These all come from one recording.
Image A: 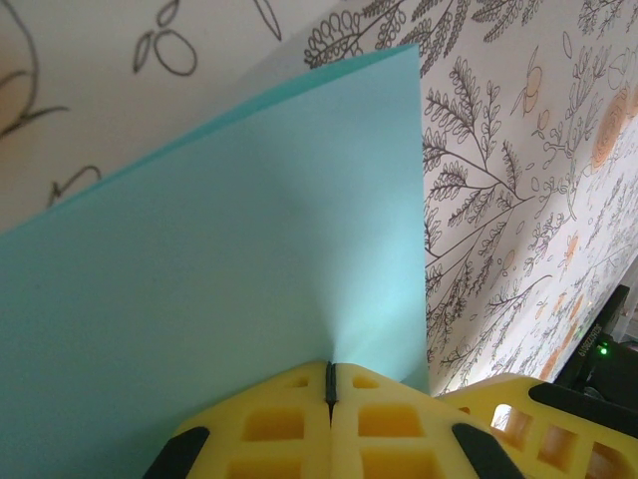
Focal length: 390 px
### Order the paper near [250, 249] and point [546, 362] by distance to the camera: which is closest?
the paper near [250, 249]

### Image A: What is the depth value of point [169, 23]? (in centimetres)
~4.6cm

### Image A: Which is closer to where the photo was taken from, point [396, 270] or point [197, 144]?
point [197, 144]

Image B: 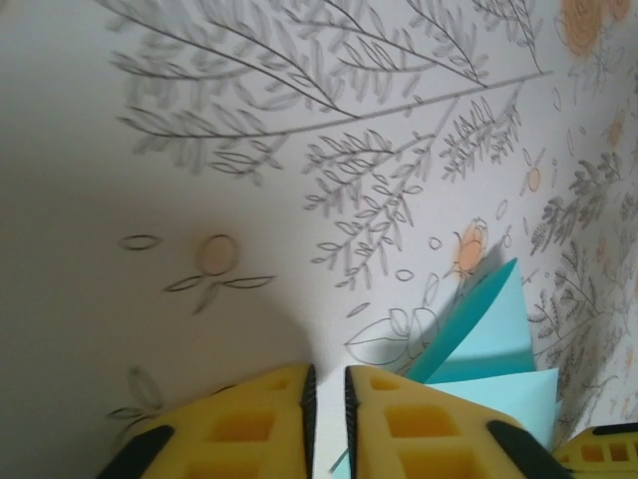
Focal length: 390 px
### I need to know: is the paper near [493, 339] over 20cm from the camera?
no

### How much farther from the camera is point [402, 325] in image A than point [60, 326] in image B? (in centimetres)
4.7cm

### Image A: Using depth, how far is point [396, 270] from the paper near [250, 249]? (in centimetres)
~4.4cm

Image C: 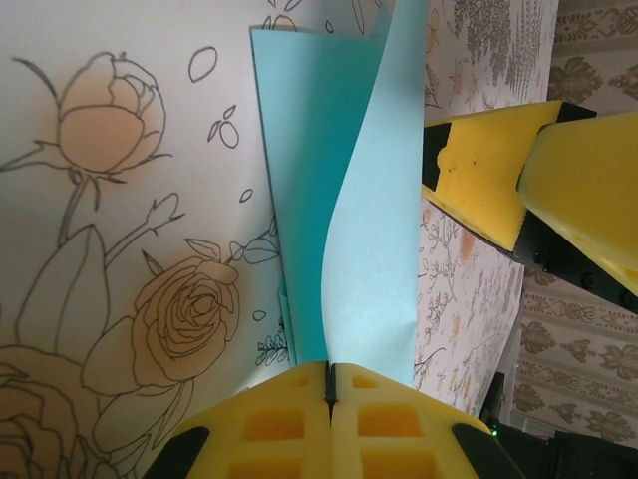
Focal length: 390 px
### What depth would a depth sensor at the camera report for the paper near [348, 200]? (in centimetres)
~9.8cm

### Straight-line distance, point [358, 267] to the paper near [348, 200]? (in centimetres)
~1.8cm

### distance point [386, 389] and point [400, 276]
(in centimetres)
~4.6cm

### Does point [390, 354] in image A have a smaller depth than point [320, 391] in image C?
no

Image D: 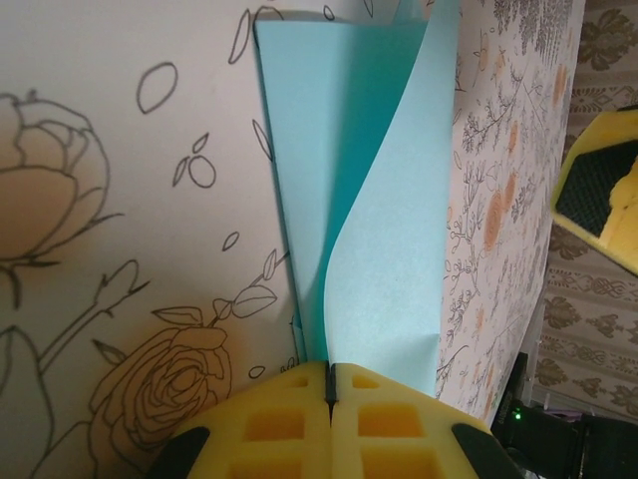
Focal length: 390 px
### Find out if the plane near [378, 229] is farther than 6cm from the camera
yes

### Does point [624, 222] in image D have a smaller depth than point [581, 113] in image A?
yes

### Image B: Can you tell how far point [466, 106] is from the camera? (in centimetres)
~11.8cm

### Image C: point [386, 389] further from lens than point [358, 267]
no

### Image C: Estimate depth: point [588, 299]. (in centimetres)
~61.6cm

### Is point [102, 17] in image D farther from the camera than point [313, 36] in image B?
no

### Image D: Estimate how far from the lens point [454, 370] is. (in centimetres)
~22.4cm

